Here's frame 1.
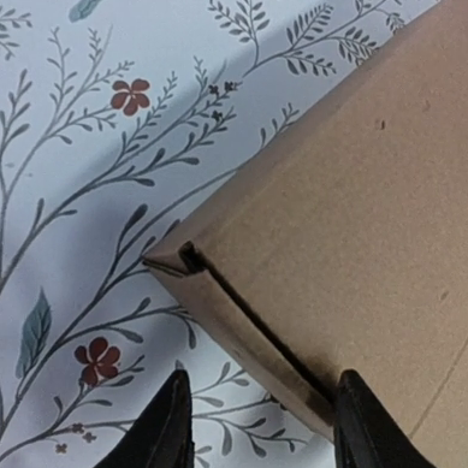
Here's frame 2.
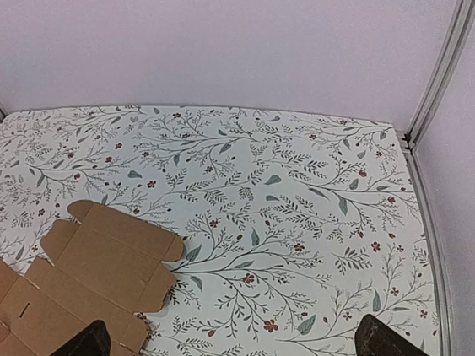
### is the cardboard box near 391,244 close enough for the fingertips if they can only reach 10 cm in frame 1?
yes

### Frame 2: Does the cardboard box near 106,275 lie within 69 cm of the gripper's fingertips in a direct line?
yes

